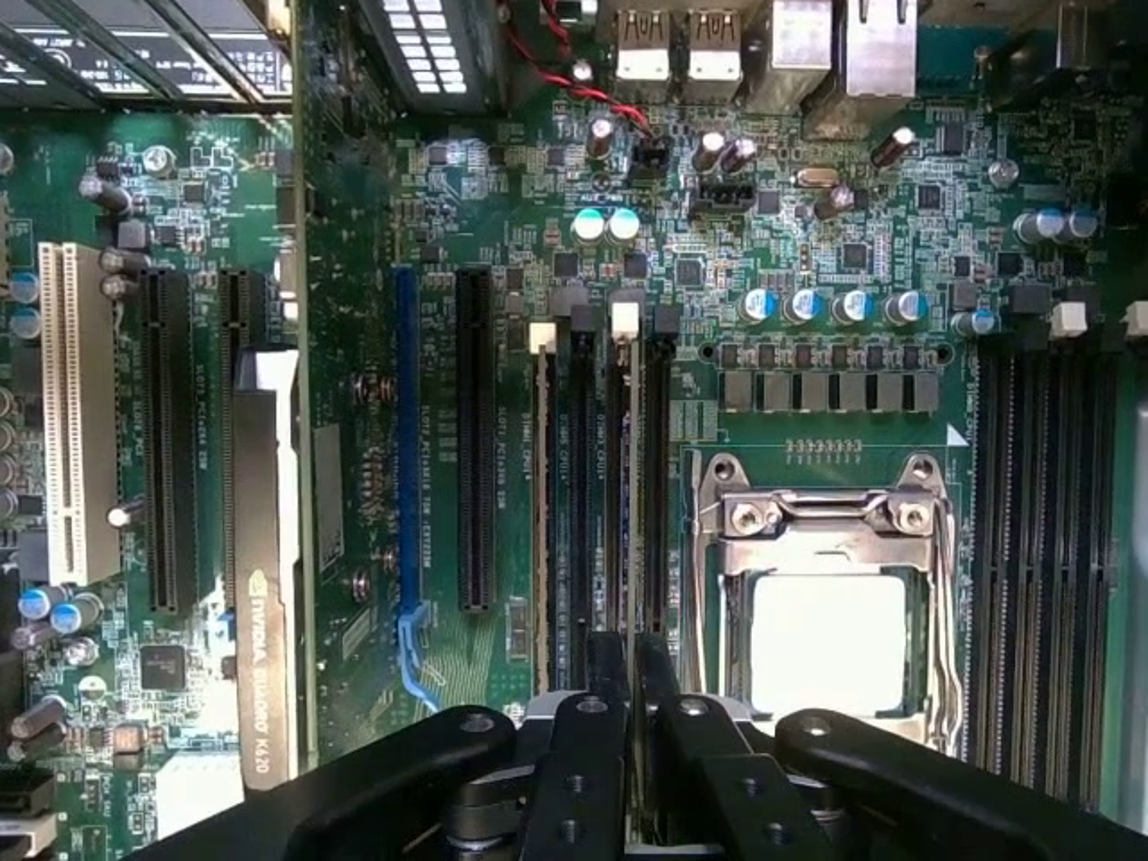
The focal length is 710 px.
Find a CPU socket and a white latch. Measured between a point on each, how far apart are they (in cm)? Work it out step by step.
CPU socket: pixel (826, 619), depth ≈ 19.1 cm
White latch: pixel (626, 321), depth ≈ 17.3 cm
Difference in the image plane ≈ 9.6 cm
Depth difference = 19.1 - 17.3 = 1.8 cm
Straight-line distance = √(difference in the image plane² + depth difference²) = √(9.6² + 1.8²) = 9.8 cm
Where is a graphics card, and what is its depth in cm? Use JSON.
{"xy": [266, 574], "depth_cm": 12.3}
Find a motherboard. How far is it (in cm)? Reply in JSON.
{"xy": [843, 235], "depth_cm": 19.3}
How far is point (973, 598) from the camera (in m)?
0.199
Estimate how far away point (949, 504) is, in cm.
19.5
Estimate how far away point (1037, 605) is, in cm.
19.9
